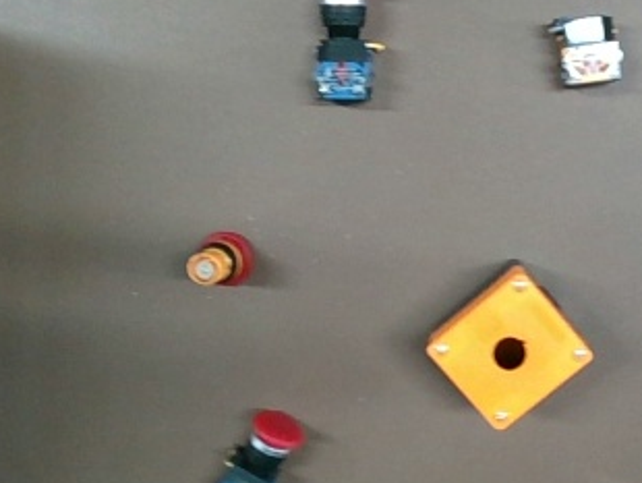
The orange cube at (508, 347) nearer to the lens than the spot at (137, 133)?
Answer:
yes
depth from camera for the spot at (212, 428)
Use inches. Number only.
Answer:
23.7
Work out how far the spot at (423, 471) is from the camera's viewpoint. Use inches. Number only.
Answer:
22.7
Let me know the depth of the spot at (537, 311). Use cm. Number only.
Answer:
48.2
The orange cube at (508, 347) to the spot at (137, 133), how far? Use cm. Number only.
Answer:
29.2
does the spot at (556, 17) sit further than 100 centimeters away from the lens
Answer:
no
